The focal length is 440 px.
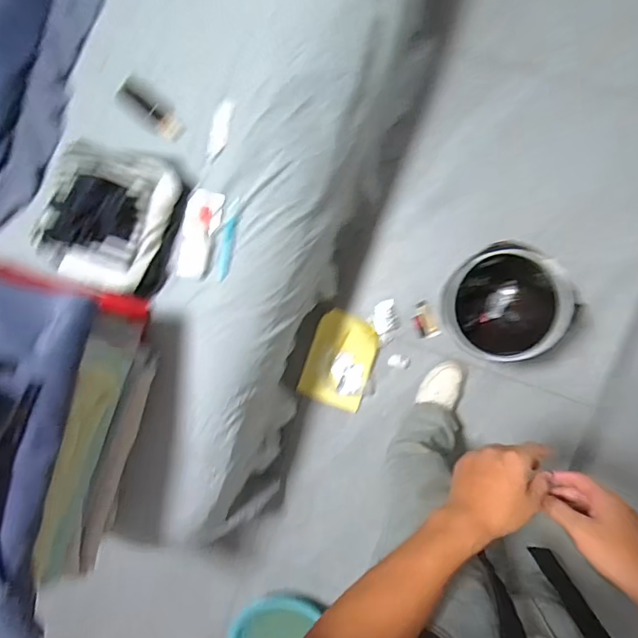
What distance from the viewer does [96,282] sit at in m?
0.822

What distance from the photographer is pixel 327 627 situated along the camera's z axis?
382 millimetres

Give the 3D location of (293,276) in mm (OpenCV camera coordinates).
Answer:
(-52, -88, 907)

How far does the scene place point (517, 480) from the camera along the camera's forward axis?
0.464 m

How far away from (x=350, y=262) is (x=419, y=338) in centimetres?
29.7

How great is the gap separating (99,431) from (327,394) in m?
0.679

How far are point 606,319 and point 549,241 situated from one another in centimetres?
28.0

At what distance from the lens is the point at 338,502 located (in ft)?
4.344

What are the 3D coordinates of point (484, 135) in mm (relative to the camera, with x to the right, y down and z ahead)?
(474, -528, 1256)

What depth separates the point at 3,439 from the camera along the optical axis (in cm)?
57.2

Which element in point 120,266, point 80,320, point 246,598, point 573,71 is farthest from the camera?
point 246,598

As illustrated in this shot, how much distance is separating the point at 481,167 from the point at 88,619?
204.4cm

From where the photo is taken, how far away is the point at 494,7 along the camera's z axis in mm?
1204

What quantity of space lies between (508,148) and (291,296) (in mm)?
823

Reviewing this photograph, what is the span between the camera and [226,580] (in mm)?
1491

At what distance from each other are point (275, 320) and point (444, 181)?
67.1 cm

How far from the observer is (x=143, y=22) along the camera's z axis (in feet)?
2.783

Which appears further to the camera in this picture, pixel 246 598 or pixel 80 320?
pixel 246 598

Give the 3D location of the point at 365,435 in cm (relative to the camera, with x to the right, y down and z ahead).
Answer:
(13.8, 34.3, 128.4)

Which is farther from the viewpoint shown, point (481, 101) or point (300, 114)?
point (481, 101)

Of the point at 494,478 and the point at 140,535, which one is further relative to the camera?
the point at 140,535

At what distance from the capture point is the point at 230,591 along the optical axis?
4.887 feet

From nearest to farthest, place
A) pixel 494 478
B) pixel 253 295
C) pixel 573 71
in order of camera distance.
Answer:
pixel 494 478, pixel 253 295, pixel 573 71
